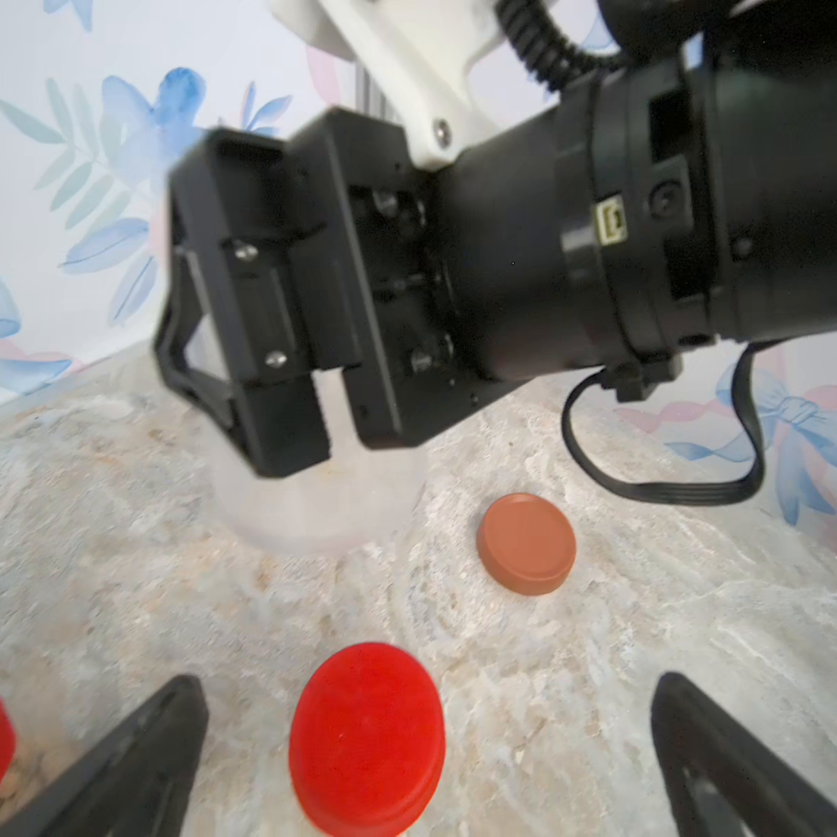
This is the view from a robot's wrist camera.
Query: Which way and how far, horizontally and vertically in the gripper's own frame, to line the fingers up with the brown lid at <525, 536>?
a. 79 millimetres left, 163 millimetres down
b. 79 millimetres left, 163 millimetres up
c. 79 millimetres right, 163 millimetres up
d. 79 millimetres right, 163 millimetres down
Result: d
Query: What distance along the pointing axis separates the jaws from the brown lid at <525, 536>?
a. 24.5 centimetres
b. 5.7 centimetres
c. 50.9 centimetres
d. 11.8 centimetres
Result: a
